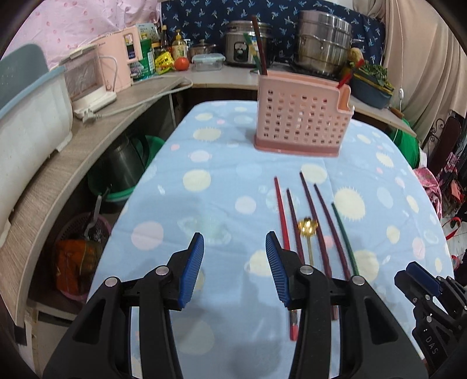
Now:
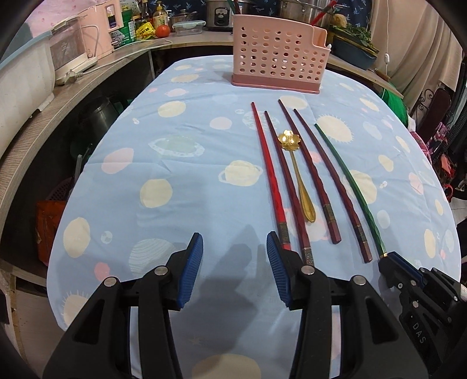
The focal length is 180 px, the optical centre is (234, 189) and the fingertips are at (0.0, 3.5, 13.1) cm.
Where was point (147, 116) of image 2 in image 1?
[173, 186]
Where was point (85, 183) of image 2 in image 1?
[117, 253]
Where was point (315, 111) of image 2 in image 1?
[334, 184]
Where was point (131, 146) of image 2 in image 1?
[159, 220]
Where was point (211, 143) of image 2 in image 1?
[237, 230]
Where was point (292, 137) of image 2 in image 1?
[311, 225]
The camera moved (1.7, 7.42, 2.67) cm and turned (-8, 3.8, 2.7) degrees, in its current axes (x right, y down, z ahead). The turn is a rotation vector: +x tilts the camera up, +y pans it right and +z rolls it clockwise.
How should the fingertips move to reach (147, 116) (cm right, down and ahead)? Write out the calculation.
Match in image 1: (173, 186)
Lens distortion: too large to triangulate
Estimated depth: about 23.9 cm
Right of the camera: about -13.3 cm
Down from the camera: about -11.2 cm
From the fingertips = (right, down, depth) - fingertips = (-13.3, -11.2, 23.9) - (0.0, 3.5, 13.1) = (-13.3, -14.7, 10.8) cm
Between the fingers? no
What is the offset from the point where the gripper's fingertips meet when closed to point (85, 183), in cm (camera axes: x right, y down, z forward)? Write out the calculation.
Match in image 1: (117, 253)
Lens distortion: too large to triangulate
Estimated depth: about 16.9 cm
Right of the camera: about -18.6 cm
Down from the camera: about -0.7 cm
From the fingertips = (right, down, depth) - fingertips = (-18.6, -0.7, 16.9) - (0.0, 3.5, 13.1) = (-18.6, -4.2, 3.8) cm
Between the fingers? no
